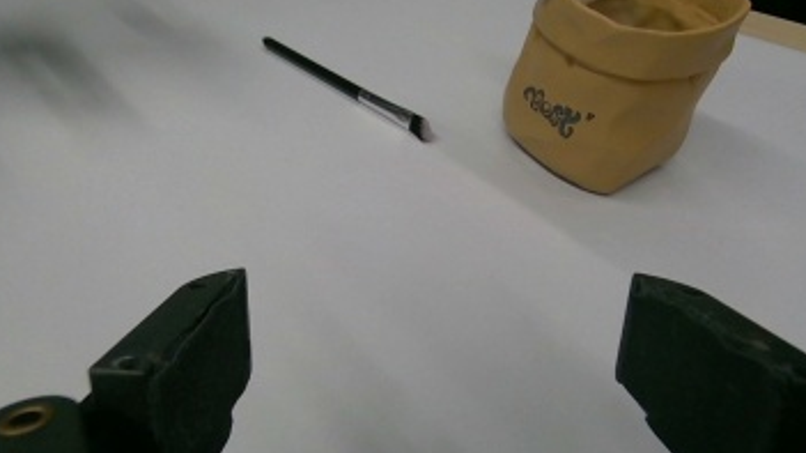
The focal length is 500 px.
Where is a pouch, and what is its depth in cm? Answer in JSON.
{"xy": [618, 81], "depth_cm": 19.0}
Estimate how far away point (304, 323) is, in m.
0.191
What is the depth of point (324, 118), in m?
0.279
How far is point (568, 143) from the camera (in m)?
0.220
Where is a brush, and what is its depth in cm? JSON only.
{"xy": [347, 88], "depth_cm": 29.1}
